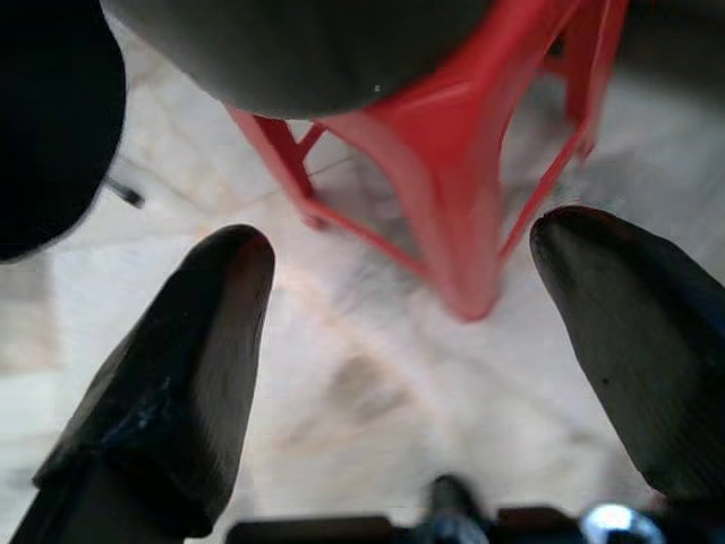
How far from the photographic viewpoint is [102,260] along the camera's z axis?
0.909 m

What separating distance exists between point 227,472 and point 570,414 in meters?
0.609

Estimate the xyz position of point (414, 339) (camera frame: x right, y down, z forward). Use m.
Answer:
(0.078, 0.103, 0.672)

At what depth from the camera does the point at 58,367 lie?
861mm

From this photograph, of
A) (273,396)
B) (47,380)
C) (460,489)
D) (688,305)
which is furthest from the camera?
(47,380)

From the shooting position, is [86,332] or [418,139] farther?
[86,332]

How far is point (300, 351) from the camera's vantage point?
720 mm

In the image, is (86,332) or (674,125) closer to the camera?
(674,125)

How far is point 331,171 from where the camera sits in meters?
0.807

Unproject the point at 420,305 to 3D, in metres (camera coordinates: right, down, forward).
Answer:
(0.089, 0.053, 0.682)

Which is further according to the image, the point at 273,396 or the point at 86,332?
the point at 86,332

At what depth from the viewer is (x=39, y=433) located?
83.0cm

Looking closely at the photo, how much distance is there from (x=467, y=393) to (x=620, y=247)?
0.586m

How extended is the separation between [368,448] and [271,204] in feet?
1.455

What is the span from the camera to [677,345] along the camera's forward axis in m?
0.064

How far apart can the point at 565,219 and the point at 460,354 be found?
57.3cm

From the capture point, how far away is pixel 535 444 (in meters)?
0.589

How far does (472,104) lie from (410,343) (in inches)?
18.81

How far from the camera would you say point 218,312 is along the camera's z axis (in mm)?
67

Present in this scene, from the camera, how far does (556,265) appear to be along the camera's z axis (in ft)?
0.313

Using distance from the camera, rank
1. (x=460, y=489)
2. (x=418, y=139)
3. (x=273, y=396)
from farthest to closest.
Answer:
(x=273, y=396), (x=460, y=489), (x=418, y=139)

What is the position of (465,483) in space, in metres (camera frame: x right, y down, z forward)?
(0.138, 0.283, 0.602)

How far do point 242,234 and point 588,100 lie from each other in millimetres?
676
